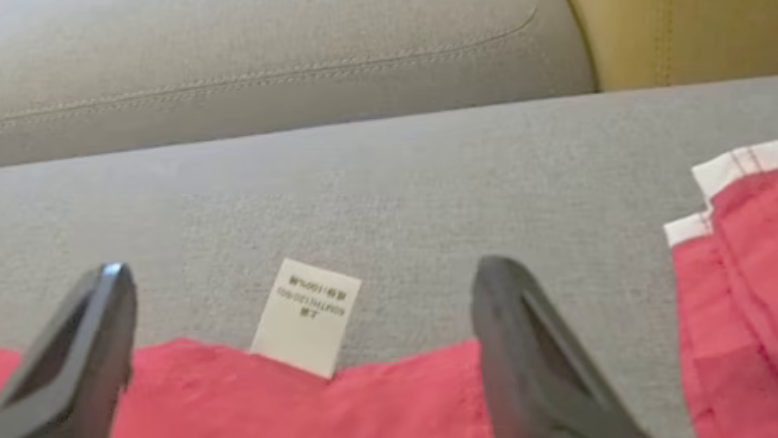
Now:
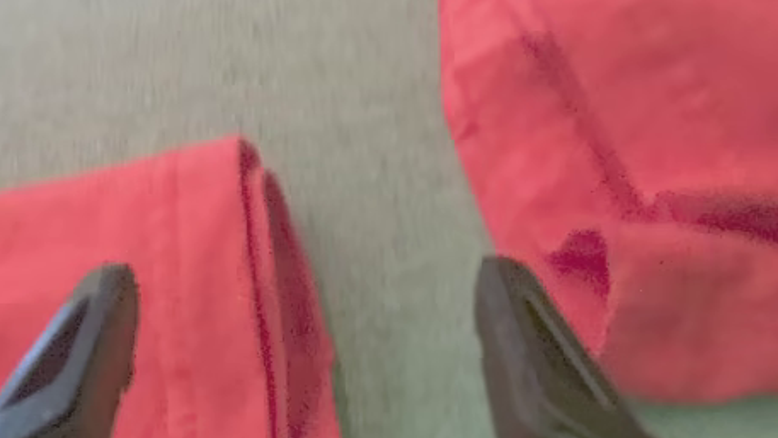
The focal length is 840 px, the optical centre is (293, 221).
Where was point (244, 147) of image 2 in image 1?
hidden
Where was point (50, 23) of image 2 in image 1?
[341, 248]
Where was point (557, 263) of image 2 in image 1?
out of view
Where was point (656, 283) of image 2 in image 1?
out of view
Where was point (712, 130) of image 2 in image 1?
out of view
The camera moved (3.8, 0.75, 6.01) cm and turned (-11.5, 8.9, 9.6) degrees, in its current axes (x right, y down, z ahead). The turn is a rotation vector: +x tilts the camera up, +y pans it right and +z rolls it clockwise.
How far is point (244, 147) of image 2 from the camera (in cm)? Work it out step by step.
Match in image 1: hidden, so can't triangulate
Depth: about 15.2 cm
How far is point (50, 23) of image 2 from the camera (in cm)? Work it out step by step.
Match in image 1: (341, 248)
Lens distortion: small
Without the rotation = (341, 248) rotated by (11.5, -8.9, -9.6) degrees = (200, 81)
Disparity in x = 200 - 50 = 150 px
Pixels from centre = 200 - 293 = -93 px
Depth = (focal length * move right - pixels from centre * move ahead) / disparity = (840 * 3.8 - (-93) * 6.01) / 150 = (3192 - (-558.93)) / 150 = 3750.93 / 150 = 25.0 cm
